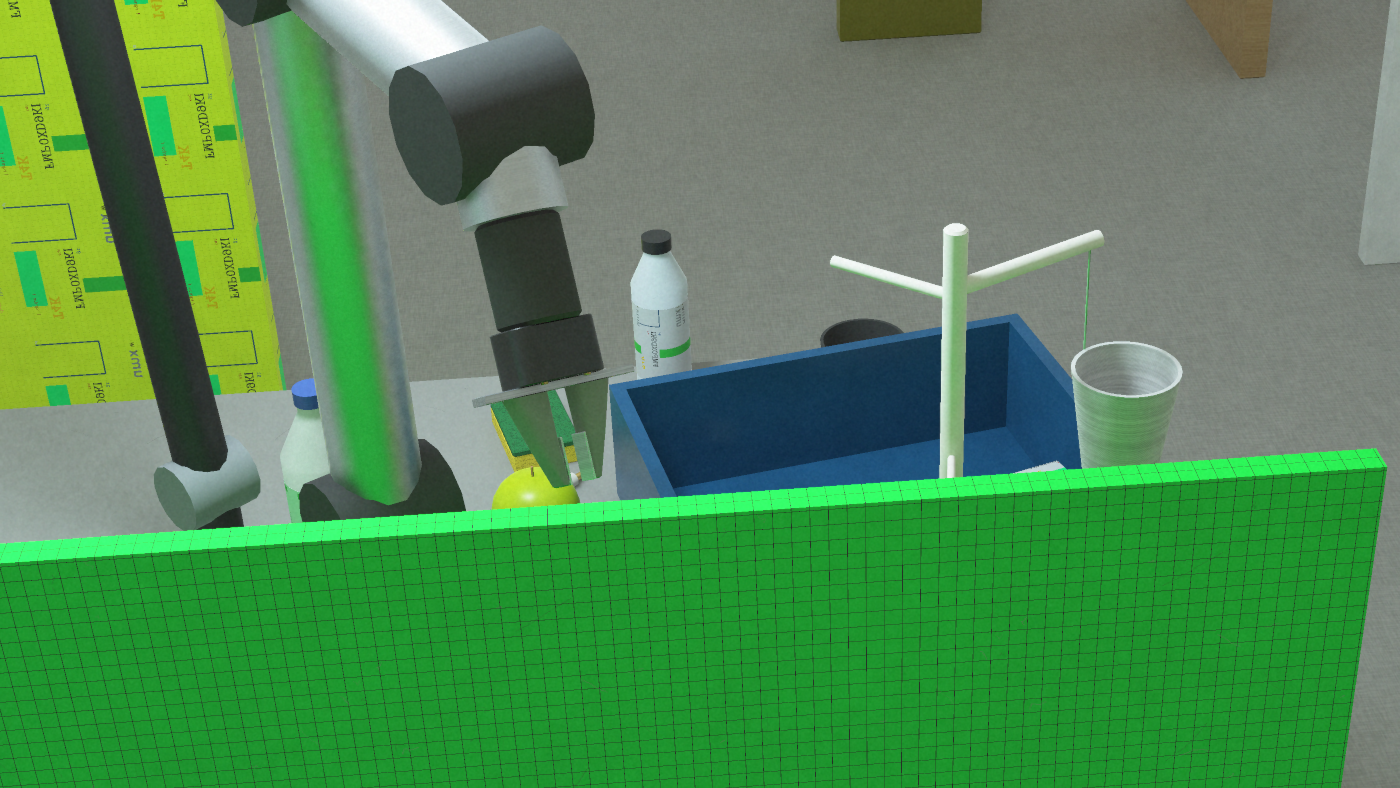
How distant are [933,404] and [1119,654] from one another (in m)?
0.774

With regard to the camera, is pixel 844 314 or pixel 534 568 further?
pixel 844 314

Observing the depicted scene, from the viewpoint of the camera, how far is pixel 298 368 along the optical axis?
3.957m

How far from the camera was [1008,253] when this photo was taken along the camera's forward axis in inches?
166.09

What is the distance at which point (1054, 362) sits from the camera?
196.8 cm

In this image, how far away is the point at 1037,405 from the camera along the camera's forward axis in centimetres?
200.2

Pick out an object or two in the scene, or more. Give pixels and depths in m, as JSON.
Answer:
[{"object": "bottle", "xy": [660, 309], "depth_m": 2.129}]

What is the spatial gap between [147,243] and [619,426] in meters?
0.453

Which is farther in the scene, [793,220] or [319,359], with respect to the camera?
[793,220]

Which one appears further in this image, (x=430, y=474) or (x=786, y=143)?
(x=786, y=143)

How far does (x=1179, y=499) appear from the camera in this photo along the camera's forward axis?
4.083ft

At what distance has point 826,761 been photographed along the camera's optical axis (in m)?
1.331

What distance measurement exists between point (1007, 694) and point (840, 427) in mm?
750

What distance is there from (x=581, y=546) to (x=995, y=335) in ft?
2.907

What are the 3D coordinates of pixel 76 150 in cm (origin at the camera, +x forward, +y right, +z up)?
(314.2, -91.1, 35.6)

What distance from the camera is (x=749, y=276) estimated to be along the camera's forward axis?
164.76 inches

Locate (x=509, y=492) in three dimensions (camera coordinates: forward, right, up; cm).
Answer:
(192.0, -17.0, -8.8)

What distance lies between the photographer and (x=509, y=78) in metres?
1.372
